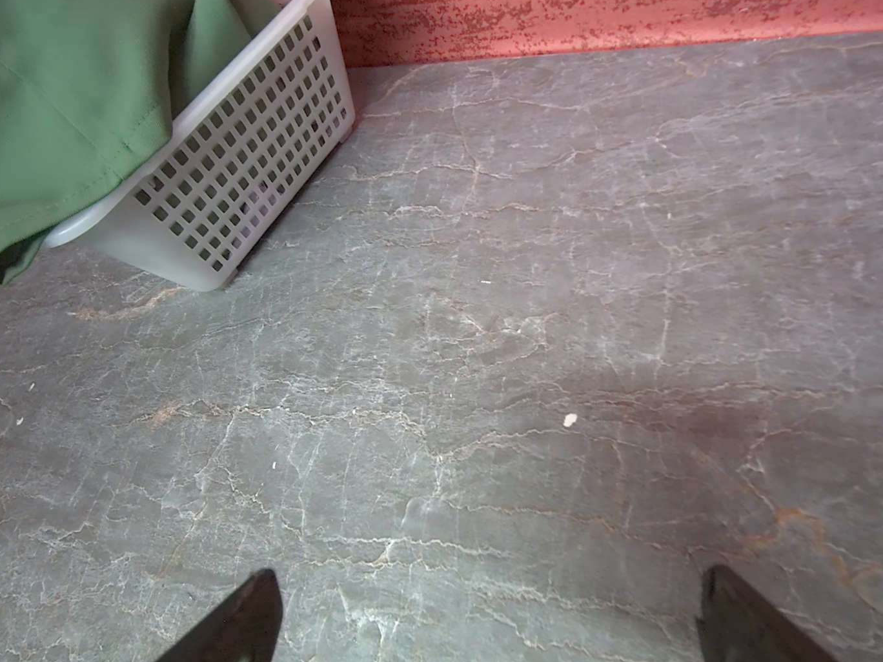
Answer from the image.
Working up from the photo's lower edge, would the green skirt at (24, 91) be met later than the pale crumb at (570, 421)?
yes
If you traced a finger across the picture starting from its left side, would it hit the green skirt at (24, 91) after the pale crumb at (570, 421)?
no
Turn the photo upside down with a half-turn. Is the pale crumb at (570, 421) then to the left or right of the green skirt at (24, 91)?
left
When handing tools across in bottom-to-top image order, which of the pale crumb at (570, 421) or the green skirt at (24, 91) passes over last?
the green skirt
